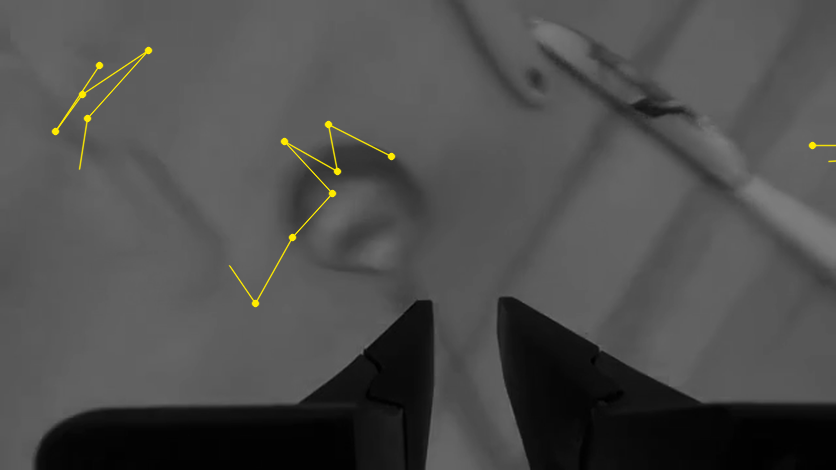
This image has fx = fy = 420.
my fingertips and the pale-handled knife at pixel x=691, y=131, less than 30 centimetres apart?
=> yes
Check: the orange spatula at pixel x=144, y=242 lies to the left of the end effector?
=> yes
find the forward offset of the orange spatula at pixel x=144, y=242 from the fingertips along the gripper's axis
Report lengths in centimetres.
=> 5.4
